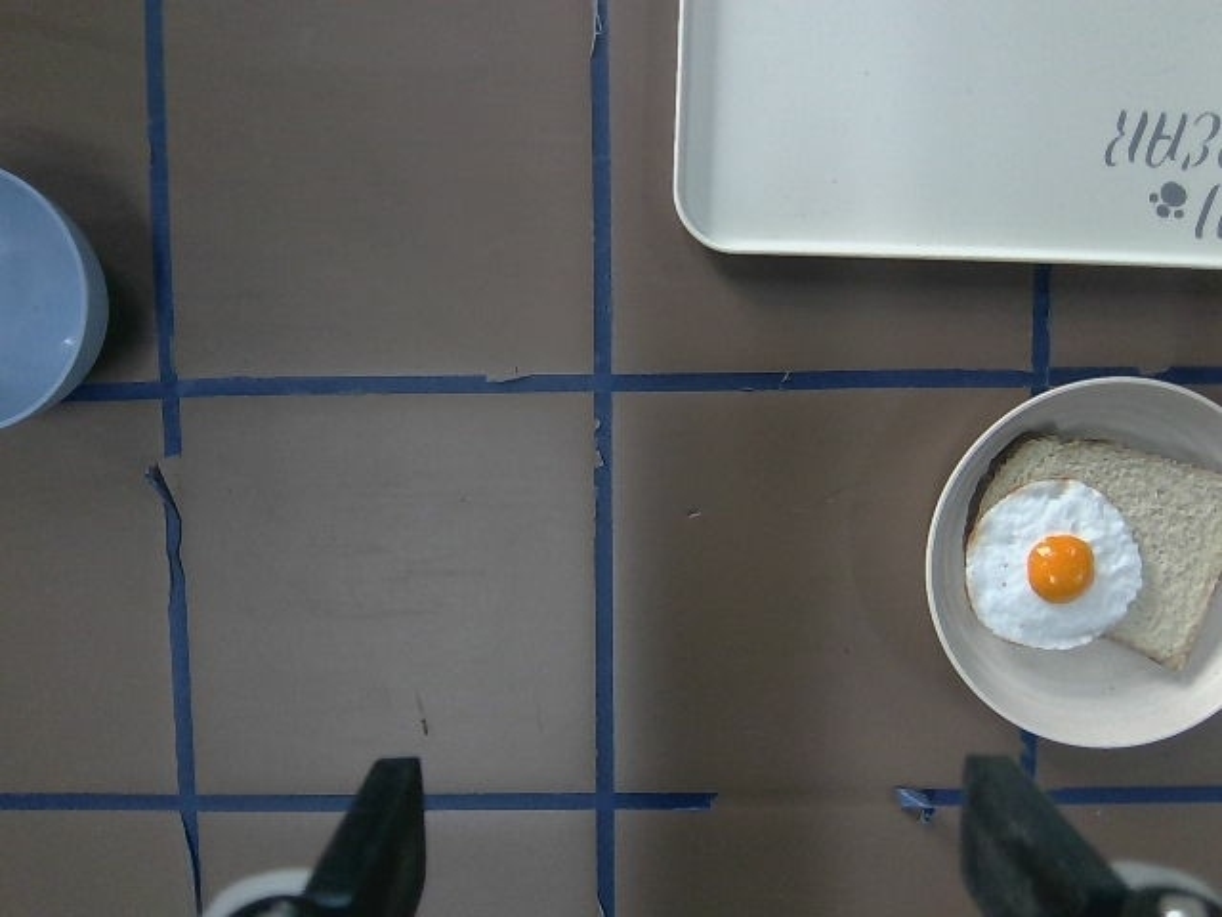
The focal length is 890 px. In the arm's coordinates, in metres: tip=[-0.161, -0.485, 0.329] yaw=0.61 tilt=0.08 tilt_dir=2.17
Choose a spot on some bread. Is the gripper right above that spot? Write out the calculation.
Bread: at (1169, 501)
Where the gripper would land: (643, 544)
Error right in the image ~ 0.283 m
Error up in the image ~ 0.022 m
Image right, in the arm's axes = (cos(yaw), sin(yaw)) = (cos(0.61), sin(0.61)) = (0.820, 0.573)
Image up, in the arm's axes = (-sin(yaw), cos(yaw)) = (-0.573, 0.820)
Move = error right * image right + error up * image up = 0.283 * (0.820, 0.573) + 0.022 * (-0.573, 0.820) = (0.219, 0.180) m
Goal = tip + move = (-0.161, -0.485) + (0.219, 0.180) = (0.058, -0.305) m
Length of the move = sqrt(0.219**2 + 0.180**2) = 0.283 m
Lined up (within 0.02 m)? 0.283 >= 0.02, so no
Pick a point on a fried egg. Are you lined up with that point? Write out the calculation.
Fried egg: at (1054, 558)
Where the gripper would land: (643, 544)
Error right in the image ~ 0.215 m
Error up in the image ~ -0.006 m
Image right, in the arm's axes = (cos(yaw), sin(yaw)) = (cos(0.61), sin(0.61)) = (0.820, 0.573)
Image up, in the arm's axes = (-sin(yaw), cos(yaw)) = (-0.573, 0.820)
Move = error right * image right + error up * image up = 0.215 * (0.820, 0.573) + (-0.006) * (-0.573, 0.820) = (0.180, 0.118) m
Goal = tip + move = (-0.161, -0.485) + (0.180, 0.118) = (0.019, -0.367) m
Length of the move = sqrt(0.180**2 + 0.118**2) = 0.215 m
Lined up (within 0.02 m)? 0.215 >= 0.02, so no
